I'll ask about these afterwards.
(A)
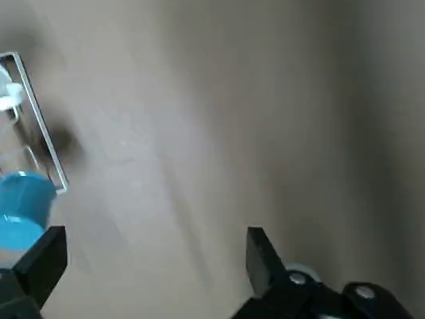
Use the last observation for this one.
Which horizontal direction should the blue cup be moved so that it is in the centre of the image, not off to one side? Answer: right
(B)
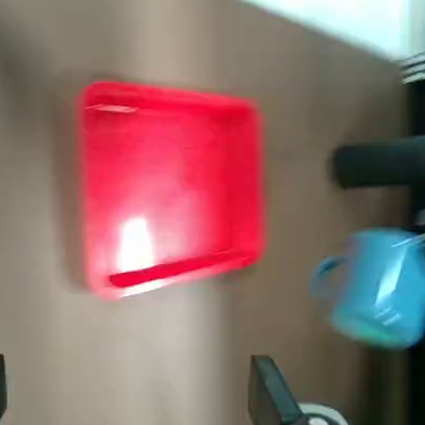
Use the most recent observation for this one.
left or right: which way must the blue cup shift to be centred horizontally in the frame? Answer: left
